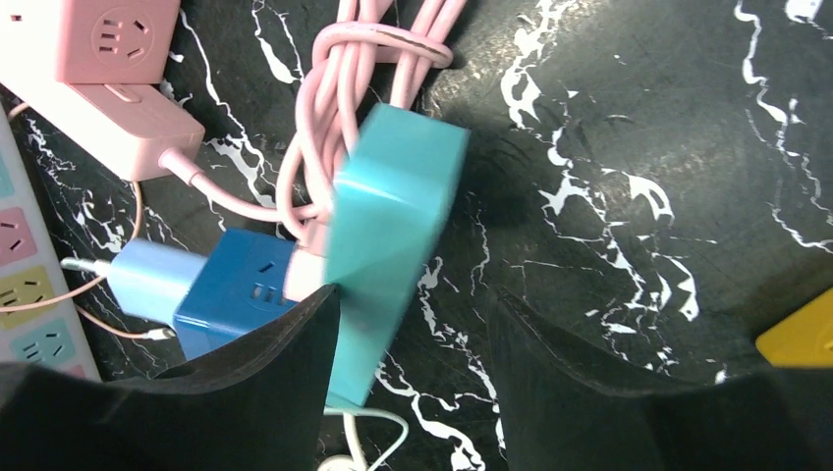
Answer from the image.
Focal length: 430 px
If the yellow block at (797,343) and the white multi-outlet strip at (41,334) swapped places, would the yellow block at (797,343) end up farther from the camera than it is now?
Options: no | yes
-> yes
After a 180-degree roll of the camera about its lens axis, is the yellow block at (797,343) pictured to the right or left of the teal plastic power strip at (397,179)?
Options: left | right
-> left
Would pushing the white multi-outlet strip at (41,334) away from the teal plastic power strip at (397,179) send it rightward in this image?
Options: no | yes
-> no
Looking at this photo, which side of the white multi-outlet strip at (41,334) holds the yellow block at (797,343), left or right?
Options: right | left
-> right
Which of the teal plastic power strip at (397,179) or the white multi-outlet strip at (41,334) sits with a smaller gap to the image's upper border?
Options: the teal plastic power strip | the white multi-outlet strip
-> the teal plastic power strip
